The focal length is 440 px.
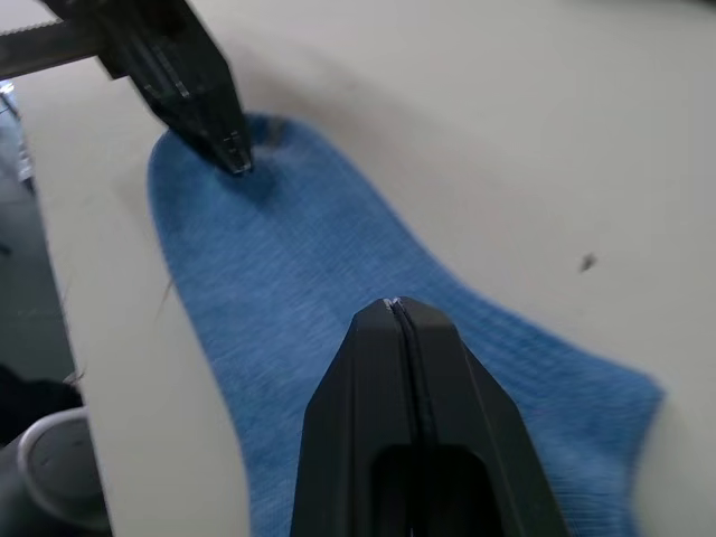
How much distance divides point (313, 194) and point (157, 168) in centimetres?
7.5

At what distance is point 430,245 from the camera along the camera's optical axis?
0.458 ft

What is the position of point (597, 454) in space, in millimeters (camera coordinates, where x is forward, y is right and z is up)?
(92, 51, -41)

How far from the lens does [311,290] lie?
0.133m

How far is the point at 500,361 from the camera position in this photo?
0.108m

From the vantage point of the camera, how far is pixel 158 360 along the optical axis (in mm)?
133

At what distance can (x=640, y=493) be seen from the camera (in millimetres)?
93

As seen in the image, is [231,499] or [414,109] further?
[414,109]

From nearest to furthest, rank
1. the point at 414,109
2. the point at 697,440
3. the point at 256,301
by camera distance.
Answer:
the point at 697,440
the point at 256,301
the point at 414,109

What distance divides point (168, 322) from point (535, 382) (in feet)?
0.363

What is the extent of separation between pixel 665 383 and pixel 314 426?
89 mm

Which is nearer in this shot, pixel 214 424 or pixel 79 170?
pixel 214 424

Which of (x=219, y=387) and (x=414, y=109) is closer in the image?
(x=219, y=387)

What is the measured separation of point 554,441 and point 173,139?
0.180 metres

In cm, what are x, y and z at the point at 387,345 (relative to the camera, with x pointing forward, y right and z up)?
(7.2, 0.5, -1.3)

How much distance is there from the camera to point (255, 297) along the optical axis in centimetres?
13.5

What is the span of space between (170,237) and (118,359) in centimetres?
4.7

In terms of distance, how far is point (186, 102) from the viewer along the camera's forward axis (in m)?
0.155

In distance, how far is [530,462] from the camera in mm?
59

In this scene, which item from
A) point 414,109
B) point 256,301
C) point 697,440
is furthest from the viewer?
point 414,109

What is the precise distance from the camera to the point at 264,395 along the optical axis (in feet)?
0.372

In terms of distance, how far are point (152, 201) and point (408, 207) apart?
0.103m

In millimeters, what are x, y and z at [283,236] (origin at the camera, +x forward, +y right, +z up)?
(147, -25, 9)
